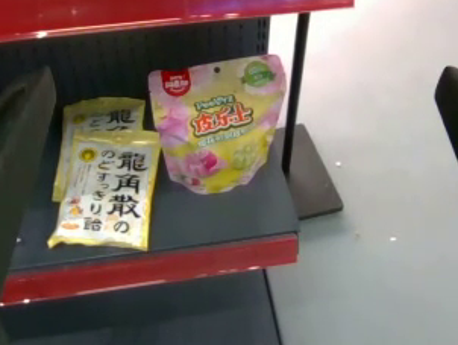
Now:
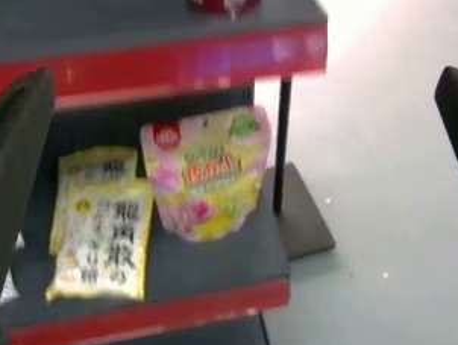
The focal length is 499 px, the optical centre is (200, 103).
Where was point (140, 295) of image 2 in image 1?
[144, 245]
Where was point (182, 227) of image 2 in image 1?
[189, 179]
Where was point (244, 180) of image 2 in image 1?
[256, 131]
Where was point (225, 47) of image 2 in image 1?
out of view
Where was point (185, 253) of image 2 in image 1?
[192, 205]
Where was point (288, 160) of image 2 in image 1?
[299, 122]
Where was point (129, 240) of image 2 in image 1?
[134, 191]
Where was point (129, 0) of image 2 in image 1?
out of view
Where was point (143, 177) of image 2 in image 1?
[150, 127]
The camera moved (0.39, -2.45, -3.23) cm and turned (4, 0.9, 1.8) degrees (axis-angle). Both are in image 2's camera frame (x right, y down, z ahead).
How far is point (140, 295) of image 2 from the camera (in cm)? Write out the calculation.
Match in image 1: (144, 245)
Lens distortion: small
Without the rotation = (144, 245) rotated by (-4, -0.9, -1.8) degrees = (140, 286)
Shift in y = 286 - 295 = -9 px, too small to triangulate
Depth ≈ 68.2 cm
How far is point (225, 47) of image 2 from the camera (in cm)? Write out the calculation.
Match in image 1: out of view, so can't triangulate
Depth ≈ 40.3 cm
